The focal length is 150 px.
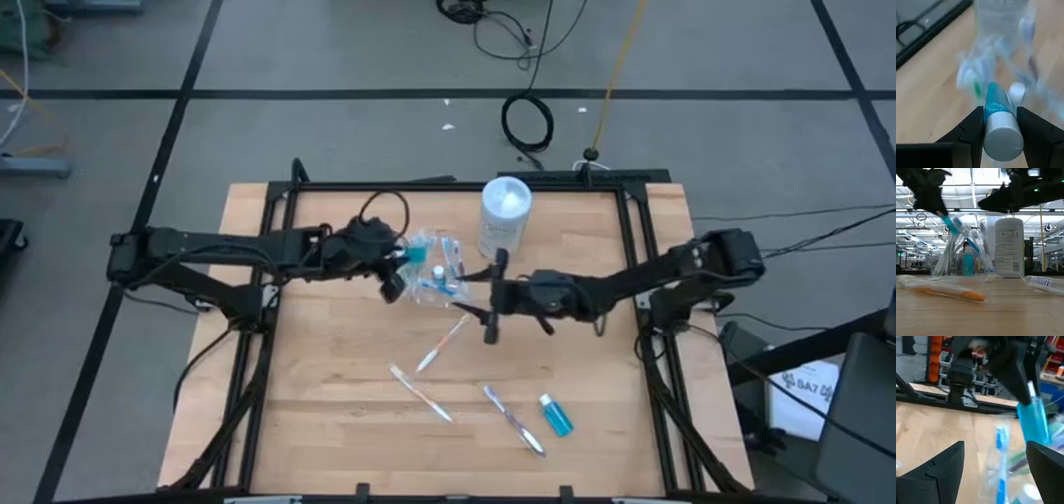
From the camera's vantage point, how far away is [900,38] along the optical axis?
1.405 m

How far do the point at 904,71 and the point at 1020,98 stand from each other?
270 mm

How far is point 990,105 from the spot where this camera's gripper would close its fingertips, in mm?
14

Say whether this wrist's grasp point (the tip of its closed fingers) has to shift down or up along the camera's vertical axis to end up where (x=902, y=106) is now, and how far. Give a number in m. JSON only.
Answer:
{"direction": "down", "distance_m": 0.025}

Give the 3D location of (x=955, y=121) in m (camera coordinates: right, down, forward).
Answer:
(-0.045, 0.070, 0.287)

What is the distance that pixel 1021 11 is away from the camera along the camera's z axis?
253 millimetres

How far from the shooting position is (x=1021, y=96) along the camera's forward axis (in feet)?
0.684

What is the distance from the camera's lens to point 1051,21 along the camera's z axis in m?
0.409

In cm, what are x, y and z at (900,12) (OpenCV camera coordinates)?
(-91.2, -81.2, 175.9)

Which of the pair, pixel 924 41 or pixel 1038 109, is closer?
pixel 1038 109

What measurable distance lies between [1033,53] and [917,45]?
0.278 metres

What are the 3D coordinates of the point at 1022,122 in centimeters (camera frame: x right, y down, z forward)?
(2.5, 2.3, 8.9)

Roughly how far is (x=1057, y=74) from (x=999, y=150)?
0.305 metres

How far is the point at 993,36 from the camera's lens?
299 millimetres

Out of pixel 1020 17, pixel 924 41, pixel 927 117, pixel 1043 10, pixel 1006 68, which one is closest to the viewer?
pixel 1020 17

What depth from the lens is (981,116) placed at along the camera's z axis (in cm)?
8.8

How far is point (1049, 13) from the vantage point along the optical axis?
425 mm

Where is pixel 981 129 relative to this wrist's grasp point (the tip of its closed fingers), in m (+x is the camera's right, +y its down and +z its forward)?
(-0.014, 0.004, -0.029)

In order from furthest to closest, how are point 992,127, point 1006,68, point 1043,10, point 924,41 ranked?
point 1043,10, point 924,41, point 1006,68, point 992,127

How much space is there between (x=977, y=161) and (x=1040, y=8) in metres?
0.481

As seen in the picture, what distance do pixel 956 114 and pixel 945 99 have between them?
0.040 m

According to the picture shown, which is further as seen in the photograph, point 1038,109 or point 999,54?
point 999,54

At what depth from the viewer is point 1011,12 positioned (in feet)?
0.817

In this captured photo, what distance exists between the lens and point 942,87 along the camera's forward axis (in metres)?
0.323

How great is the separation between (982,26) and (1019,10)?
76mm

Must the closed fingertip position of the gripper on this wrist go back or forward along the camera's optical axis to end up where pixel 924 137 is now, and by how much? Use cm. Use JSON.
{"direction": "forward", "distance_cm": 16.7}

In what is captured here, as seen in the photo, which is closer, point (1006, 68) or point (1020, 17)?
point (1020, 17)
